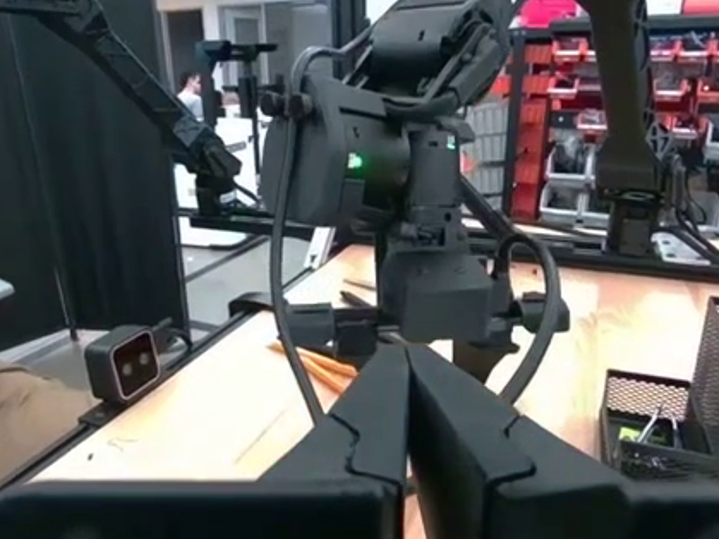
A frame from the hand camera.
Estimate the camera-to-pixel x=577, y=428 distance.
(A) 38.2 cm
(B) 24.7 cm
A
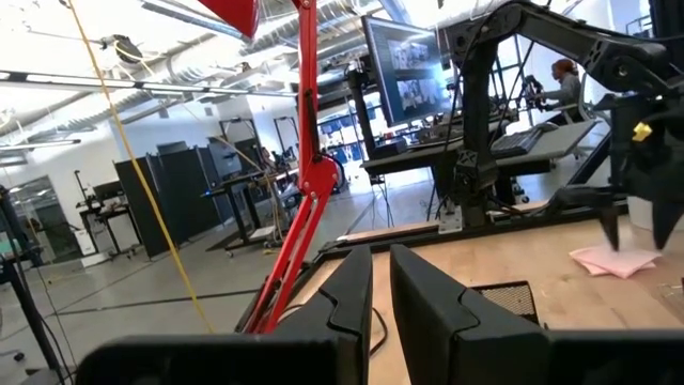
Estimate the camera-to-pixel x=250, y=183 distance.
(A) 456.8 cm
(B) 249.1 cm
A
